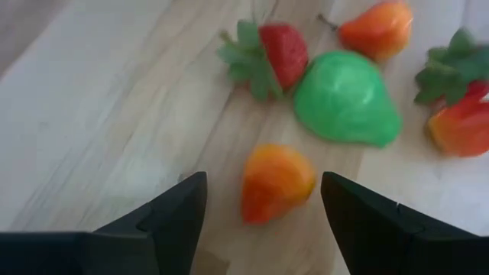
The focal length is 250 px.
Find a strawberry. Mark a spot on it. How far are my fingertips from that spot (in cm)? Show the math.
Where the fingertips would meet: at (269, 183), depth ≈ 11.0 cm
Strawberry: at (265, 57), depth ≈ 10.7 cm
Forward = object depth − fingertip depth = 10.7 − 11.0 = -0.3 cm
Right of the fingertips ≈ -0.2 cm
Down from the fingertips ≈ -5.5 cm
Distance = √(forward² + right² + down²) = √((-0.3)² + (-0.2)² + (-5.5)²) = 5.5 cm
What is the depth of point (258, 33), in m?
0.111
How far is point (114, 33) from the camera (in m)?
0.128
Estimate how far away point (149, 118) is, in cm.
11.8
